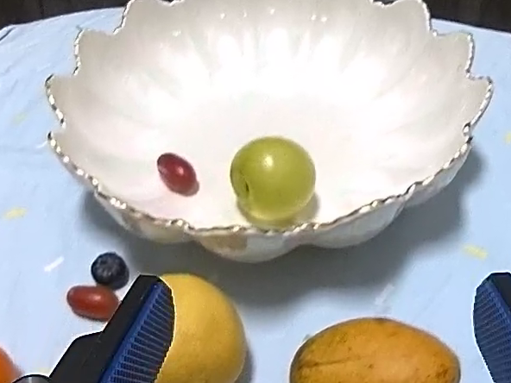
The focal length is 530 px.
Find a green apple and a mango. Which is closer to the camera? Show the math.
Green apple: pixel (273, 178), depth ≈ 28.4 cm
Mango: pixel (375, 369), depth ≈ 21.1 cm
Comparison: 21.1 < 28.4
Closer: mango
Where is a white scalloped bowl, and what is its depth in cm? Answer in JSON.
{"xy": [263, 56], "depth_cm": 43.5}
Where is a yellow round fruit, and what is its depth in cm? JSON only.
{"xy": [203, 348], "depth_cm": 20.4}
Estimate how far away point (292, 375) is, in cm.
22.6
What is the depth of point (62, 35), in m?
0.483
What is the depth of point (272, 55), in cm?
43.6
